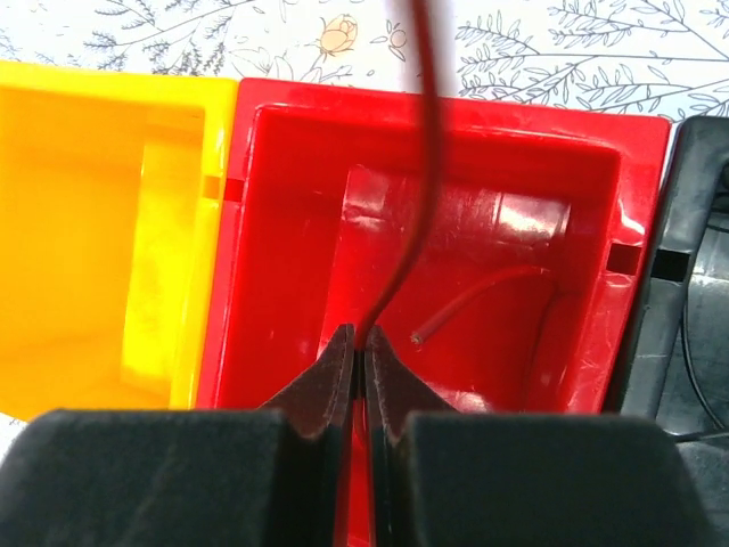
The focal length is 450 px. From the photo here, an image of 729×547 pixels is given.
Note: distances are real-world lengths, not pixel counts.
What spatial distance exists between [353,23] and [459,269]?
4.86 inches

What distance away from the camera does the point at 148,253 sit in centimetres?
24.7

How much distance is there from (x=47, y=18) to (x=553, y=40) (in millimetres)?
285

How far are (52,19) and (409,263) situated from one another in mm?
261

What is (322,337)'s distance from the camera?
216 millimetres

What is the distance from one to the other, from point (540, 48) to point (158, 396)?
0.256 metres

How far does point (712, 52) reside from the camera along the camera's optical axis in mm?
163

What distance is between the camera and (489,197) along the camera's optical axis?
7.31 inches

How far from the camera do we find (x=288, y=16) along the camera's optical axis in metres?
0.215

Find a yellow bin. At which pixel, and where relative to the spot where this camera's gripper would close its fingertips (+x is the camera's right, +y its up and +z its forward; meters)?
(91,217), offset (-0.135, 0.050, 0.073)

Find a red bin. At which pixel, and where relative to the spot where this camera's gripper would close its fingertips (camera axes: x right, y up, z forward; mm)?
(285, 205), offset (-27, 45, 11)

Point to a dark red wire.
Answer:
(432, 160)

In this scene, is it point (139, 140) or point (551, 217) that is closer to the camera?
point (551, 217)

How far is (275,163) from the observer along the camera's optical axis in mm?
147

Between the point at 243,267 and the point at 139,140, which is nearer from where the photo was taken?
the point at 243,267

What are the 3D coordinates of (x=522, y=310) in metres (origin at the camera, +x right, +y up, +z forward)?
(0.066, -0.013, 0.186)

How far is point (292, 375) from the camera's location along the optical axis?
0.195 metres

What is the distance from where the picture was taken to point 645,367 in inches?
4.20

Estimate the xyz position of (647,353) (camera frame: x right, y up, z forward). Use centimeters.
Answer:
(6.8, -1.8, 10.6)
